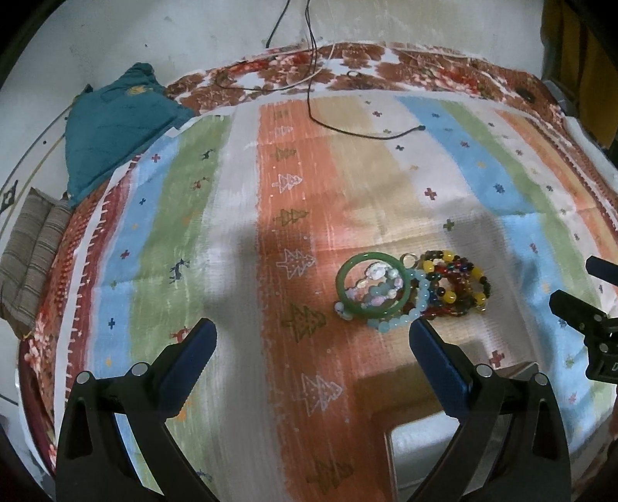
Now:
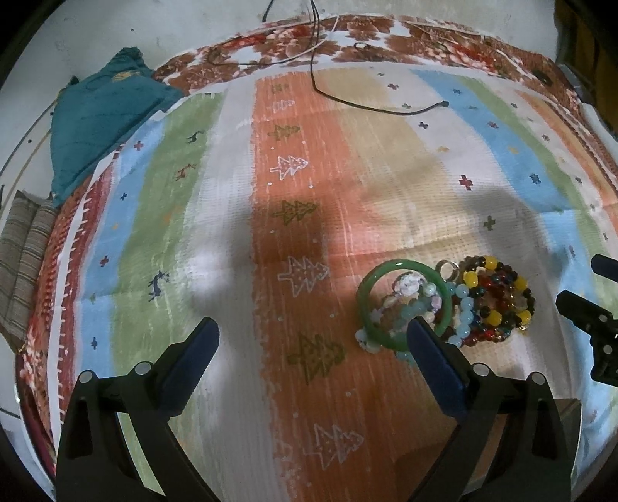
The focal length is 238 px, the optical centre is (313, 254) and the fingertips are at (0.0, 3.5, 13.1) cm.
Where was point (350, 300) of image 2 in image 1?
[331, 282]
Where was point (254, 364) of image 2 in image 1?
[256, 326]
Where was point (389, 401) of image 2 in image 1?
[362, 359]
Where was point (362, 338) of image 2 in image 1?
[340, 309]
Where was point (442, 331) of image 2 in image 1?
[402, 305]
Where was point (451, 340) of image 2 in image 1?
[411, 313]
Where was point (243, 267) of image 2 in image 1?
[250, 257]
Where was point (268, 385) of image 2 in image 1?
[266, 342]
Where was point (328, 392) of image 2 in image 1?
[312, 349]
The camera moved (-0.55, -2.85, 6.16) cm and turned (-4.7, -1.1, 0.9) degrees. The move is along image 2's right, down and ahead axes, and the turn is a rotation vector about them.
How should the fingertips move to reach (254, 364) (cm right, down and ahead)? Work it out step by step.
In image 1: (256, 326)
Lens distortion: too large to triangulate
Depth ≈ 16.0 cm
Right of the camera ≈ -4.4 cm
Down from the camera ≈ 8.2 cm
Offset = (right, down, depth) - fingertips = (-4.4, 8.2, 16.0) - (0.0, 3.5, 13.1) = (-4.4, 4.7, 2.9) cm
Between the fingers? no
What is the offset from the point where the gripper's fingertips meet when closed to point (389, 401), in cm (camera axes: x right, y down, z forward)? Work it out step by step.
In image 1: (362, 359)
Lens distortion: too large to triangulate
Depth ≈ 14.1 cm
Right of the camera ≈ 5.5 cm
Down from the camera ≈ 10.5 cm
Offset = (right, down, depth) - fingertips = (5.5, 10.5, 14.1) - (0.0, 3.5, 13.1) = (5.5, 7.0, 1.0) cm
Between the fingers? no
